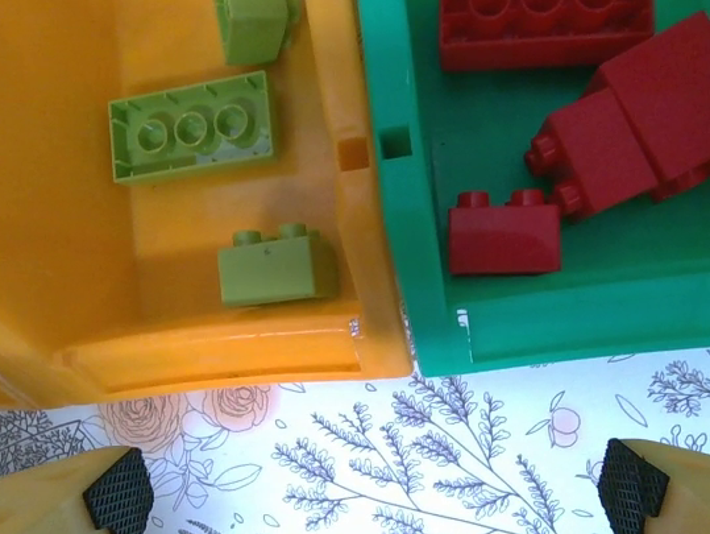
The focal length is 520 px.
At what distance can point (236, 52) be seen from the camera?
0.19 meters

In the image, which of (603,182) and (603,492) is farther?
(603,182)

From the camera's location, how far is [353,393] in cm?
19.0

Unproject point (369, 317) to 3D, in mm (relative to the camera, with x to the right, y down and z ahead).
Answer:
(4, 13, 136)

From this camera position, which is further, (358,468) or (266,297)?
(358,468)

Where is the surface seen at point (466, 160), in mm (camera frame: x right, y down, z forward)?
(39, -38, 180)

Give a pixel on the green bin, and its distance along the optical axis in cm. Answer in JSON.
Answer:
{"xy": [602, 313], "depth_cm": 13.7}

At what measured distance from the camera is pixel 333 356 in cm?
15.6

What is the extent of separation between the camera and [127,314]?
19.6 centimetres

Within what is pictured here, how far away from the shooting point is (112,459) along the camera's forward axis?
0.09 metres

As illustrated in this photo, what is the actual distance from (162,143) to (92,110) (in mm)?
28

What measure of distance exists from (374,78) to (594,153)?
0.235 feet

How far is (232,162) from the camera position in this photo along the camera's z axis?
7.57 inches

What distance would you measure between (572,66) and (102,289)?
7.20 inches

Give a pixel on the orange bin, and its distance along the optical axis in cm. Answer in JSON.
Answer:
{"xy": [23, 128], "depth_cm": 16.2}

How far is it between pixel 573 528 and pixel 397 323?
0.10 meters

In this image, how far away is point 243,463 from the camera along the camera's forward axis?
0.648 feet

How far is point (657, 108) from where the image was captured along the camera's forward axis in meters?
0.14
